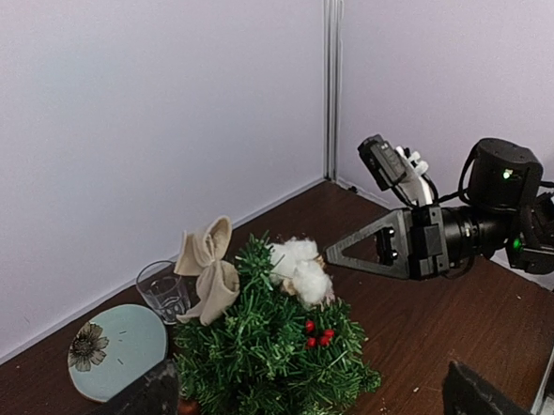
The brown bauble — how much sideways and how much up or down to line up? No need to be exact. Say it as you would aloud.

Left one hundred fourteen millimetres, then down one hundred seventy-six millimetres

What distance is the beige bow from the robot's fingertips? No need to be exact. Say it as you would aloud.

One hundred eighty-three millimetres

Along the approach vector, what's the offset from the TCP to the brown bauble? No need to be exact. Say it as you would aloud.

Eighty-eight millimetres

